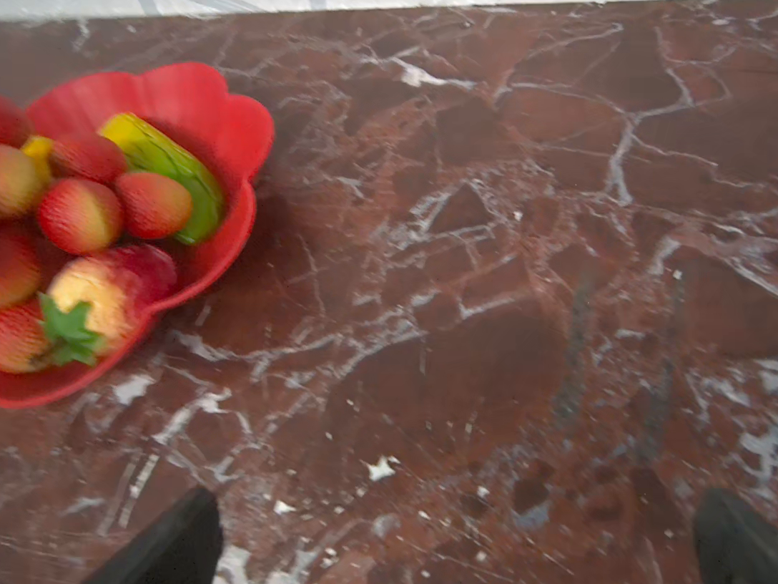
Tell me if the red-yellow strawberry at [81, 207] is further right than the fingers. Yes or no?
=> No
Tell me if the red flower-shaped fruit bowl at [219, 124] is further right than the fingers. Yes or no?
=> No
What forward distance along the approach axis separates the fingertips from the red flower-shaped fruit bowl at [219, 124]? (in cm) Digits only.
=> 29.6
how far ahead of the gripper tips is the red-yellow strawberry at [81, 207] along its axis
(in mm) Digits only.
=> 173
